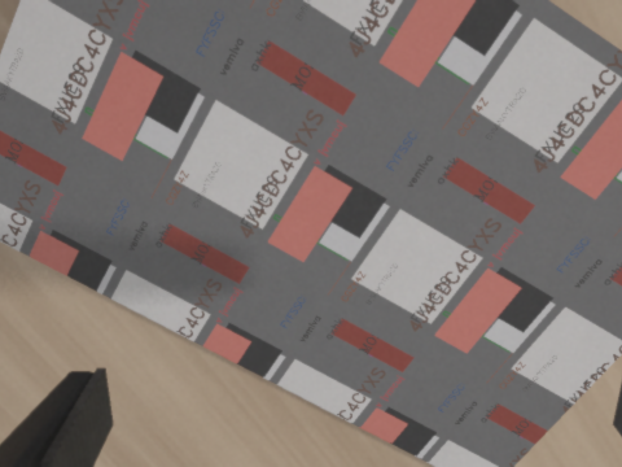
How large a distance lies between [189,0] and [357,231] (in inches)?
2.73

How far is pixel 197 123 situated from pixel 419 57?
56 millimetres

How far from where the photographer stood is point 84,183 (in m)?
0.153

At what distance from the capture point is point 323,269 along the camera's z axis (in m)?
0.160

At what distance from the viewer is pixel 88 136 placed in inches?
5.86

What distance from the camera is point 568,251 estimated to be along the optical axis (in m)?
0.156

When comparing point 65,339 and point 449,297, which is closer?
point 449,297

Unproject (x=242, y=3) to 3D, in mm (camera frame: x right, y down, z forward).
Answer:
(-16, -53, 136)

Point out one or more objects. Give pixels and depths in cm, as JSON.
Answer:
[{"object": "book", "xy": [357, 196], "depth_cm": 15.2}]

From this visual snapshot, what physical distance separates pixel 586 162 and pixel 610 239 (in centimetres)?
2.3

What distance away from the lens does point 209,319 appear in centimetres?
16.7

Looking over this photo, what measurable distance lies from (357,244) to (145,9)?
0.254 feet

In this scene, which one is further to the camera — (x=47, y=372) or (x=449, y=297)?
(x=47, y=372)

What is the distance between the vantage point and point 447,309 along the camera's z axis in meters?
0.163

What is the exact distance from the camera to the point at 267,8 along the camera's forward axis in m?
0.136

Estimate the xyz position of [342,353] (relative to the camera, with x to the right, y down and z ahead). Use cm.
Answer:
(0.9, 3.4, 17.0)

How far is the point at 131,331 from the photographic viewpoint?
0.599 ft
